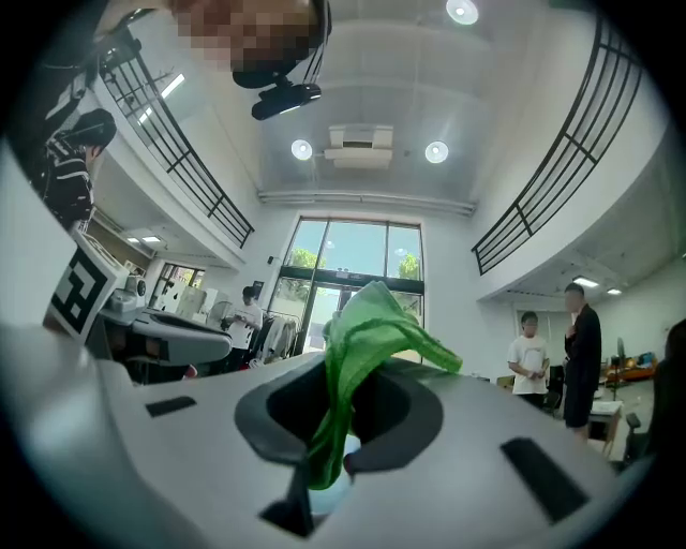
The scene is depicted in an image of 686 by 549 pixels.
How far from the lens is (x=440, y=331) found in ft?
8.872

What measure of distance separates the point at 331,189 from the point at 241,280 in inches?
135.13

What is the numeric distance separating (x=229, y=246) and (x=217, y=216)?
30.92 inches

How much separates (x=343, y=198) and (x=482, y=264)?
3771 millimetres

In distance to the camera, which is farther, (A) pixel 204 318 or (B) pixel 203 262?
(B) pixel 203 262

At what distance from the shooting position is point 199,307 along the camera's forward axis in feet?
9.988

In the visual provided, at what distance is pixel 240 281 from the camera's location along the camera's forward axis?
361.1 cm

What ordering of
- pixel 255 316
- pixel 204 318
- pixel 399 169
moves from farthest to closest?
pixel 399 169, pixel 204 318, pixel 255 316

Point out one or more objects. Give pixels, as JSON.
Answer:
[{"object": "cloth", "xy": [369, 328]}]

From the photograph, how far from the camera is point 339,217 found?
4.398 metres

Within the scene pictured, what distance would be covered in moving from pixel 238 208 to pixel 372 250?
144.03 inches

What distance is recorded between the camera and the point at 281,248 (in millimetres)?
3902

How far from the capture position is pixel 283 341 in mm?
2767

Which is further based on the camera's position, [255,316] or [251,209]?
[251,209]

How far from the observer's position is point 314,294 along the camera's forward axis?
3629 millimetres

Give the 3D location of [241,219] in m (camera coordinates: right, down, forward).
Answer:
(-2.667, -1.438, 3.852)

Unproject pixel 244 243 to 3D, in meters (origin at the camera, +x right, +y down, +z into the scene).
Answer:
(-2.669, -0.800, 4.094)

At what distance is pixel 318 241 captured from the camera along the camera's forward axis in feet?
13.672
